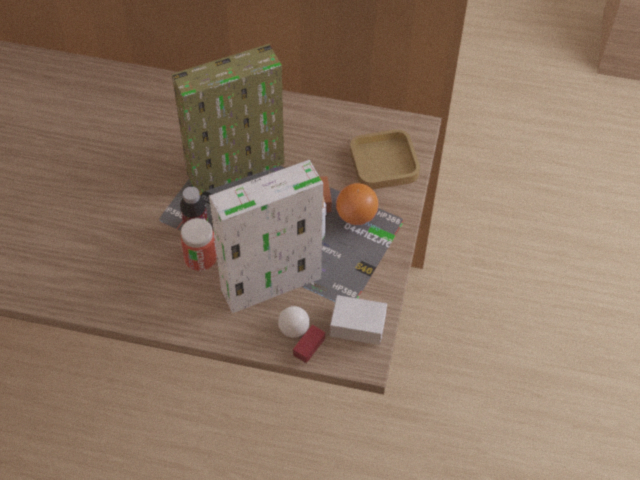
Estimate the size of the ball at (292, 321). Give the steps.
Real span ≈ 5.4 cm
Opposite edges: (282, 332), (303, 311)
Apparent span = √((303 − 282)² + (332 − 311)²) = 30 px
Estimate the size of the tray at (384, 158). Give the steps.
Real span ≈ 13.2 cm
Opposite edges: (353, 164), (415, 154)
Apparent span = √((415 − 353)² + (164 − 154)²) = 63 px
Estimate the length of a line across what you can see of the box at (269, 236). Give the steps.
Real span ≈ 19.5 cm
Opposite edges: (217, 255), (321, 218)
Apparent span = √((321 − 217)² + (255 − 218)²) = 110 px
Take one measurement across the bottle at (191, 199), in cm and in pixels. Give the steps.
Real span ≈ 6.2 cm
Opposite edges: (190, 187), (194, 218)
Apparent span = √((194 − 190)² + (218 − 187)²) = 31 px
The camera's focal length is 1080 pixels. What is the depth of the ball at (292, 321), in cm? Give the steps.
Depth = focal length × real span ÷ apparent span = 1080 × 5.4 ÷ 30 = 194.4 cm
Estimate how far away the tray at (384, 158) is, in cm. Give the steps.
Depth = focal length × real span ÷ apparent span = 1080 × 13.2 ÷ 63 = 226.3 cm
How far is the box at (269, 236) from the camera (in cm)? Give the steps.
Depth = focal length × real span ÷ apparent span = 1080 × 19.5 ÷ 110 = 191.5 cm
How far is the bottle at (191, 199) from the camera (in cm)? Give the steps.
Depth = focal length × real span ÷ apparent span = 1080 × 6.2 ÷ 31 = 216.0 cm
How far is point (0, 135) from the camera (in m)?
2.245
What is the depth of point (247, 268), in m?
1.910
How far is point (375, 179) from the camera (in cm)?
216.0
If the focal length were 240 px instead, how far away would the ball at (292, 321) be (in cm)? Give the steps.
Depth = focal length × real span ÷ apparent span = 240 × 5.4 ÷ 30 = 43.2 cm
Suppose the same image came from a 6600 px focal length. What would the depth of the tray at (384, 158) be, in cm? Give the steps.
Depth = focal length × real span ÷ apparent span = 6600 × 13.2 ÷ 63 = 1382.9 cm
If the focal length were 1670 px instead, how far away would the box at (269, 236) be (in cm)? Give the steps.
Depth = focal length × real span ÷ apparent span = 1670 × 19.5 ÷ 110 = 296.0 cm
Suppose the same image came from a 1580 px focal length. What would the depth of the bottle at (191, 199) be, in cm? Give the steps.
Depth = focal length × real span ÷ apparent span = 1580 × 6.2 ÷ 31 = 316.0 cm
